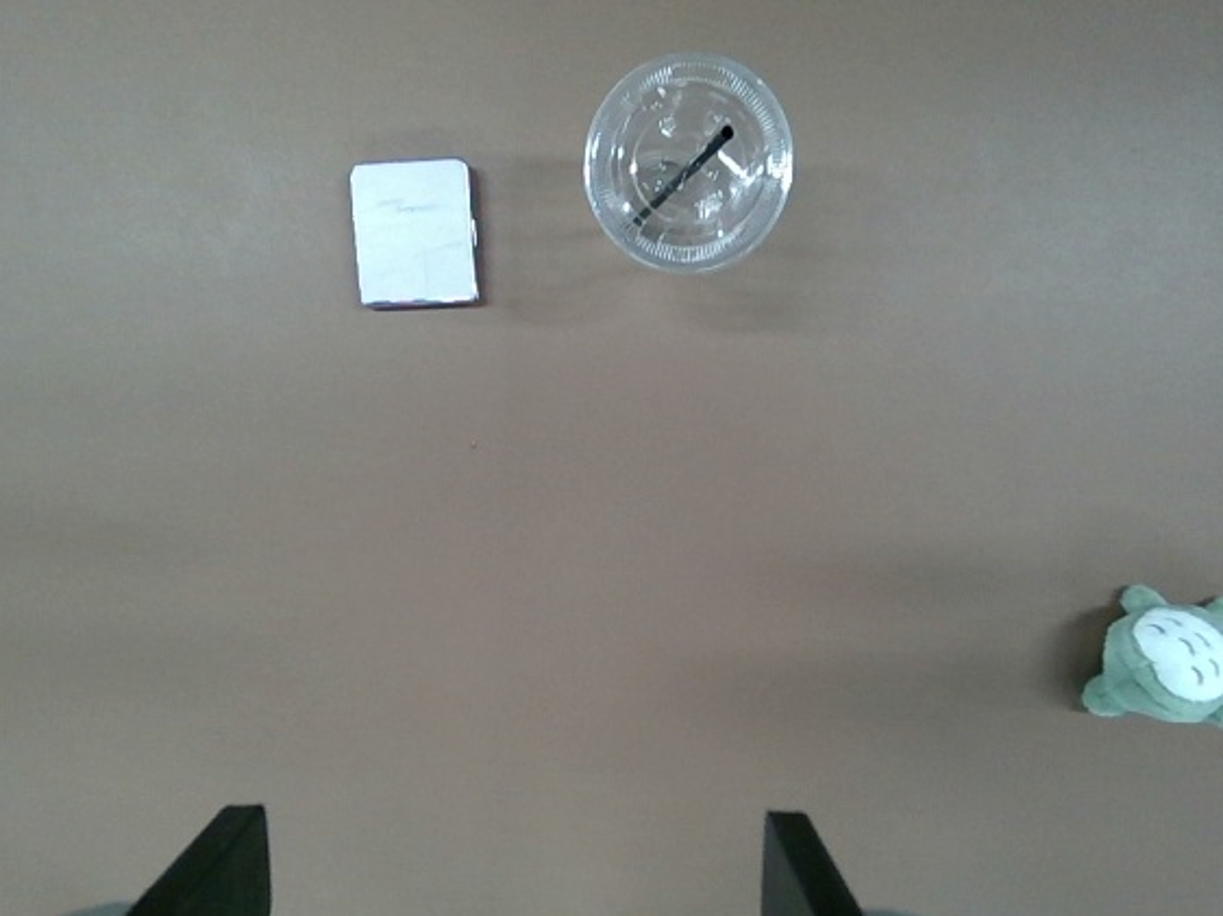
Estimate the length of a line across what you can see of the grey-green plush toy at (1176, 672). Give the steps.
Real span ≈ 7.5 cm
Edges: (1170, 721), (1185, 605)
Apparent span = √((1185 − 1170)² + (721 − 605)²) = 117 px
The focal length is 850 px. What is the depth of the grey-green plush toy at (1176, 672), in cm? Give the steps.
Distance from the camera = focal length × real span / apparent span = 850 × 7.5 / 117 = 54.5 cm
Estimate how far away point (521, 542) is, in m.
0.58
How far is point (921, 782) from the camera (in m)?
0.61
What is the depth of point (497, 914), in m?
0.64
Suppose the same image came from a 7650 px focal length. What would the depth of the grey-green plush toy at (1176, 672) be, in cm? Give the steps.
Distance from the camera = focal length × real span / apparent span = 7650 × 7.5 / 117 = 490.4 cm
